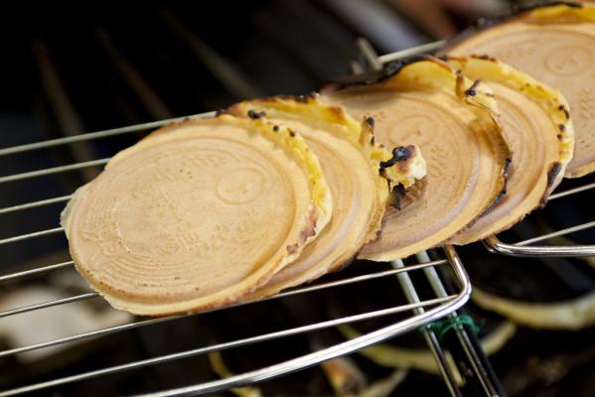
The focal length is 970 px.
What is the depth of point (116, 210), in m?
0.413
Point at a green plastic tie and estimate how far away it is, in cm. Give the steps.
Location: (451, 325)
Edges: (420, 329), (476, 324)
Size in pixels = √((476 - 420)² + (329 - 324)²) = 56 px
True size ≈ 2.3 cm
Distance from the camera = focal length · true size / size in pixels = 970 · 2.3 / 56 = 39.8 cm
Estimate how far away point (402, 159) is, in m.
0.393
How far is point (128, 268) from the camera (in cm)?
39.0
